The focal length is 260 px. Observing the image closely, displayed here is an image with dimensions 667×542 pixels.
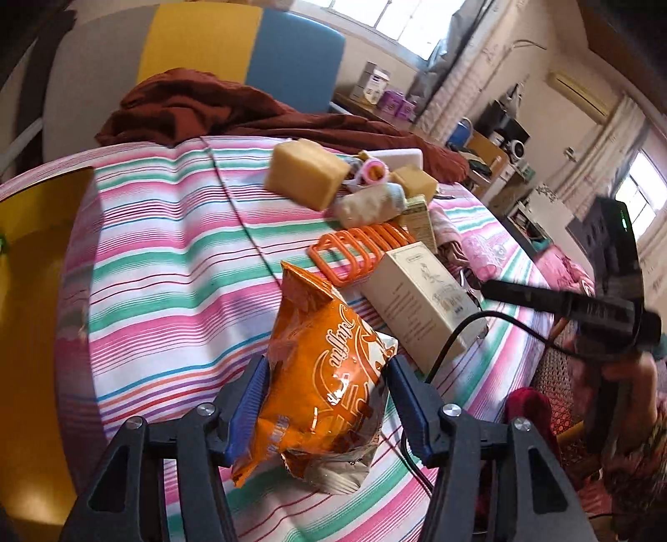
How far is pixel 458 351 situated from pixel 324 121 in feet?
1.57

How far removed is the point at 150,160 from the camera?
9.42 inches

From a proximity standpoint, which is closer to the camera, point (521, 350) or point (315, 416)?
point (315, 416)

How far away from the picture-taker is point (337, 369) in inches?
4.01

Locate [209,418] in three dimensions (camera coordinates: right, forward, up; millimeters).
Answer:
(-39, 69, -41)

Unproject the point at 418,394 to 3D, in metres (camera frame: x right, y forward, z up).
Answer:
(0.033, 0.085, -0.038)

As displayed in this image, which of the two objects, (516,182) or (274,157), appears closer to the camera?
(274,157)

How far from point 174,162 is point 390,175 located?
28.5cm

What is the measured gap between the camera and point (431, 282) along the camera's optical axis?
0.646ft

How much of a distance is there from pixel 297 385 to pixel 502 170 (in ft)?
7.94

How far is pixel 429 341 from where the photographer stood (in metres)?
0.19

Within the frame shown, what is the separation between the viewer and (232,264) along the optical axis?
195 mm

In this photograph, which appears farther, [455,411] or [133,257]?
[133,257]

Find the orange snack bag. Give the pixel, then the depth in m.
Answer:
[320, 375], 0.098 m

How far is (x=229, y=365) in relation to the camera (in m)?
0.15

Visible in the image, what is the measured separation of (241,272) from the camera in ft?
0.63

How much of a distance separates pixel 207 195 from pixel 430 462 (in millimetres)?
276

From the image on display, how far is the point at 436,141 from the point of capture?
134.1 centimetres
